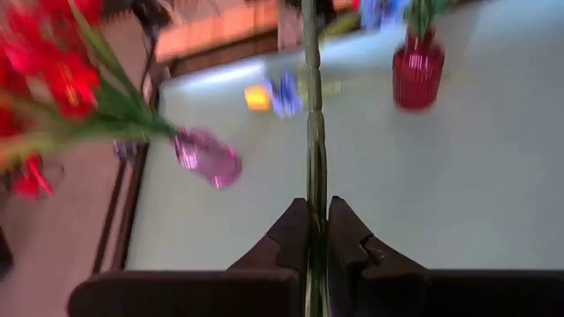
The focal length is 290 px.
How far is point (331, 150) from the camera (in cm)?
42.8
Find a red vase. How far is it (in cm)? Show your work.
Location: (419, 55)
Edges: (393, 70), (441, 70)
Apparent span = 441 - 393 = 48 px
Real span ≈ 5.5 cm
Distance = focal length · real span / apparent span = 290 · 5.5 / 48 = 33.2 cm
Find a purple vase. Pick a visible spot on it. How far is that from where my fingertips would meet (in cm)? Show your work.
Where the fingertips would meet: pixel (311, 211), depth ≈ 11.0 cm
Purple vase: pixel (206, 157), depth ≈ 41.0 cm
Forward = object depth - fingertip depth = 41.0 - 11.0 = 30.0 cm
Right of the fingertips ≈ -12.2 cm
Down from the fingertips ≈ -2.5 cm
Straight-line distance = √(forward² + right² + down²) = √(30.0² + (-12.2)² + (-2.5)²) = 32.5 cm
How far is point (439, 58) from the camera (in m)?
0.331
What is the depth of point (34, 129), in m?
0.240
